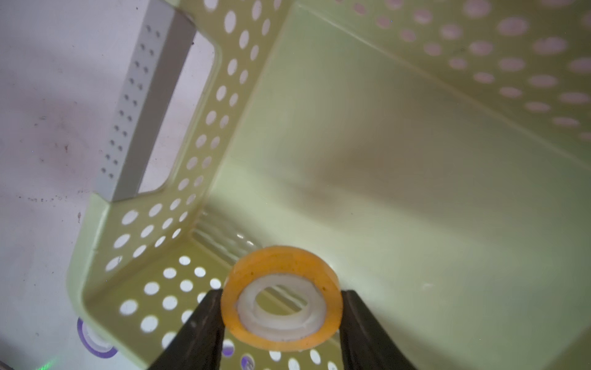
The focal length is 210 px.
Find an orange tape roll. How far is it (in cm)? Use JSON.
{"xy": [288, 266], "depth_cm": 8.2}
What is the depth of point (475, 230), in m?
0.145
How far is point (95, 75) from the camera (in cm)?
18.1
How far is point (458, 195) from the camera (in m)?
0.144
